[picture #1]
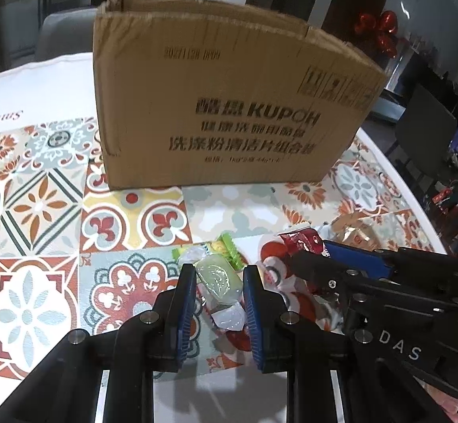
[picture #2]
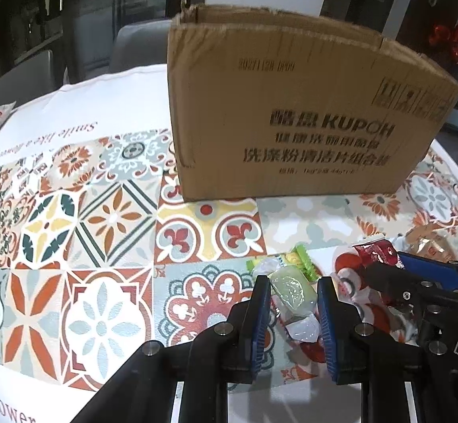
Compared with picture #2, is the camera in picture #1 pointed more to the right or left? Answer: Right.
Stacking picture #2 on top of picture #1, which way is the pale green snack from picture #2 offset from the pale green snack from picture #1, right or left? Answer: Right.
